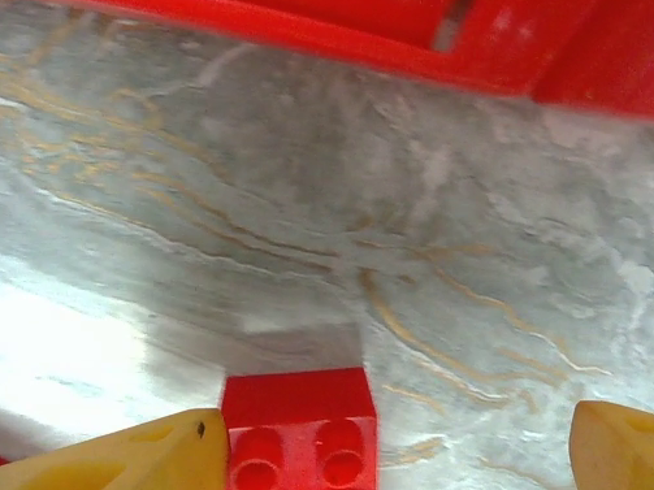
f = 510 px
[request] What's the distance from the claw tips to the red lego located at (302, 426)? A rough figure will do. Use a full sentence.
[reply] The gap between the jaw tips and the red lego located at (302, 426) is about 0.02 metres.
